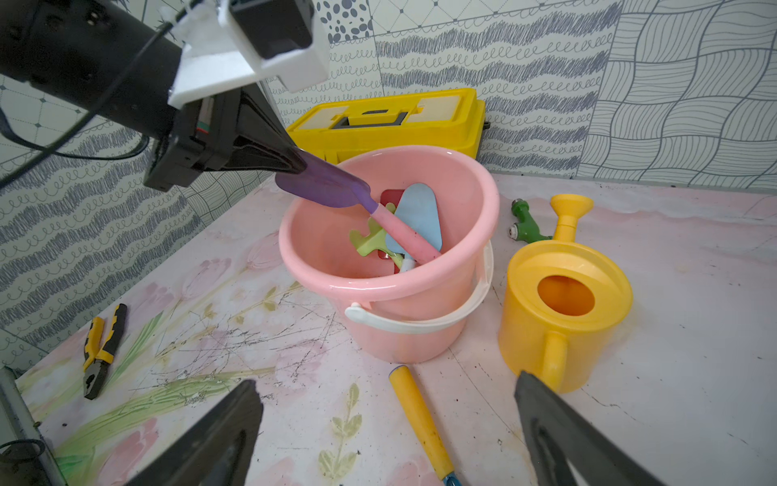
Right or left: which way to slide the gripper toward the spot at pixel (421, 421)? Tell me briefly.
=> Right, judging by the image.
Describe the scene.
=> A robot gripper holds a tool with a purple blade over a pink bucket containing other colourful items. Around the bucket on a floral-patterned surface are a watering can, a toolbox, pliers and a few other items. Patterned fabric or padding stands behind them.
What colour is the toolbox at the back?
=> The toolbox is yellow.
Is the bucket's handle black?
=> No, it's white.
